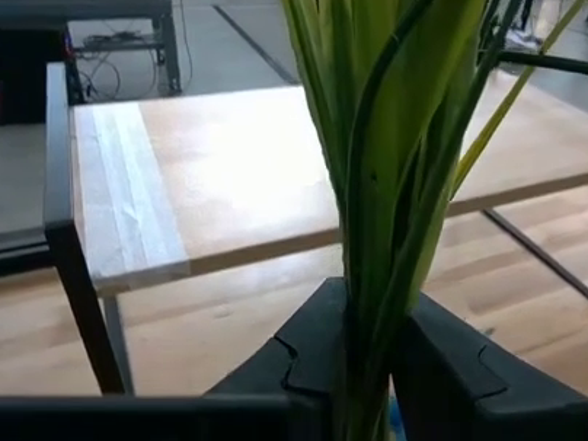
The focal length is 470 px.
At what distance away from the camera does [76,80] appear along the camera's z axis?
255.9cm

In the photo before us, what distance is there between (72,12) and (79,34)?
0.949 ft

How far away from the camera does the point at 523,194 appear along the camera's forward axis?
285mm

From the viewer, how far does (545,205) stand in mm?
533

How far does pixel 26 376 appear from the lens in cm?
33.8

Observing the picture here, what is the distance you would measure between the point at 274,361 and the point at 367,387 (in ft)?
0.103

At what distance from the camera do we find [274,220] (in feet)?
0.810

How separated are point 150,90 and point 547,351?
2892mm

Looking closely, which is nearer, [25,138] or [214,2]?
[25,138]

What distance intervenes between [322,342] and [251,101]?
32.2 cm

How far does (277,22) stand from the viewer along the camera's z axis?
4.339m

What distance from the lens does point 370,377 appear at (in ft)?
0.297

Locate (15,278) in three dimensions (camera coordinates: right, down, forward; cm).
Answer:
(-23.6, 5.0, 41.8)

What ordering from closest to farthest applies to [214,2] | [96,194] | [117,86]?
[96,194] < [117,86] < [214,2]

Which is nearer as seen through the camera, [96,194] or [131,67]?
[96,194]

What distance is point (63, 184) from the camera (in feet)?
0.687

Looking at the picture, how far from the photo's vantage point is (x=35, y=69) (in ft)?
7.897

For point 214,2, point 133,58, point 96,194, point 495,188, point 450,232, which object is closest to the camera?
point 96,194

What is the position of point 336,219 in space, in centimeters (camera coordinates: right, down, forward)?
(2.3, -0.1, 24.9)

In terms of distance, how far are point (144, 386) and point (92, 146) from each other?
6.50 inches

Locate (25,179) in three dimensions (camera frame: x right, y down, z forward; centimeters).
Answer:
(-116.5, -17.8, 213.8)

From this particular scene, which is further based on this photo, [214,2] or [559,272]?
[214,2]

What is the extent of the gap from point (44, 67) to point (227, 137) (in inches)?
98.59
